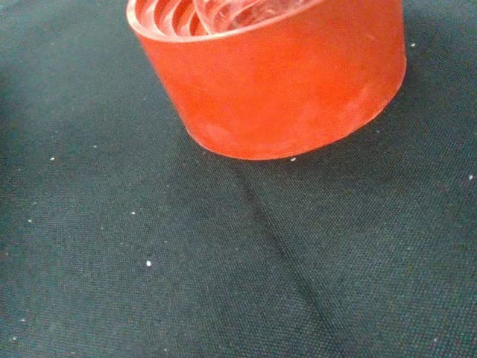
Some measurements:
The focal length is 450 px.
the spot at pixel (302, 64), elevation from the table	0.033 meters.
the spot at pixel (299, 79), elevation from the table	0.029 meters.
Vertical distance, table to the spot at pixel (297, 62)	0.035 meters.
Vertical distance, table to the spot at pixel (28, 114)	0.000 meters.
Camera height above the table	0.109 meters.
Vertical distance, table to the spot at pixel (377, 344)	0.000 meters.
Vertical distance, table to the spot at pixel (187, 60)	0.042 meters.
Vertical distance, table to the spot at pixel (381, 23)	0.030 meters.
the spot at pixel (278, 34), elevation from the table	0.045 meters.
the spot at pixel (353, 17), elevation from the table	0.039 meters.
